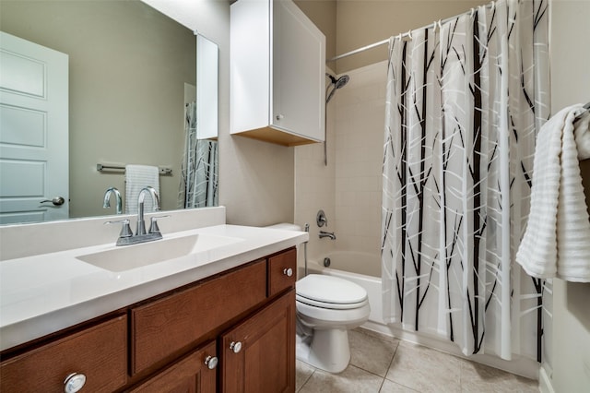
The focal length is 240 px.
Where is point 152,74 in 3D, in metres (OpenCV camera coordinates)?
(-0.62, -0.53, 1.06)

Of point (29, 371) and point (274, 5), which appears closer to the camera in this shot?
point (29, 371)

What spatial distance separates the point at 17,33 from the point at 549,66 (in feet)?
7.04

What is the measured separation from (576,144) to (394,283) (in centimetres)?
109

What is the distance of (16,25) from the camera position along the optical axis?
73 cm

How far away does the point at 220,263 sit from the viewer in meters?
0.65

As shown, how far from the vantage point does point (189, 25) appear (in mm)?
1181

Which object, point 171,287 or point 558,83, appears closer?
point 171,287

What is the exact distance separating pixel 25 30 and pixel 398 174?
172 centimetres

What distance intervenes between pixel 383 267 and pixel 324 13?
2250 mm

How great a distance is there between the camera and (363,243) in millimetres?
2367

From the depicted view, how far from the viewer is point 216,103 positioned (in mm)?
1289

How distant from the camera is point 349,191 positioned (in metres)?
2.44

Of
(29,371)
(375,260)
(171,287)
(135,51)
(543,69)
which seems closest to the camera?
(29,371)

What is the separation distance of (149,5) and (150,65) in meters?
0.25

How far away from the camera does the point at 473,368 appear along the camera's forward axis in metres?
1.37

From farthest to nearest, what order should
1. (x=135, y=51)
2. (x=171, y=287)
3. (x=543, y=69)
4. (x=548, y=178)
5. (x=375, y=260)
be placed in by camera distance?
1. (x=375, y=260)
2. (x=543, y=69)
3. (x=135, y=51)
4. (x=548, y=178)
5. (x=171, y=287)

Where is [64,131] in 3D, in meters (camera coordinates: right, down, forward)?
(-0.77, -0.22, 0.82)

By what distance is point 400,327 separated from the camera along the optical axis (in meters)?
1.64

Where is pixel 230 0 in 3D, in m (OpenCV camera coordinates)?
(-0.35, -1.08, 1.35)

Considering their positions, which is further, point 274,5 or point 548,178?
point 274,5

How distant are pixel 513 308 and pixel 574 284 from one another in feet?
1.30

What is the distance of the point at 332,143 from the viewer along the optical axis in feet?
8.04
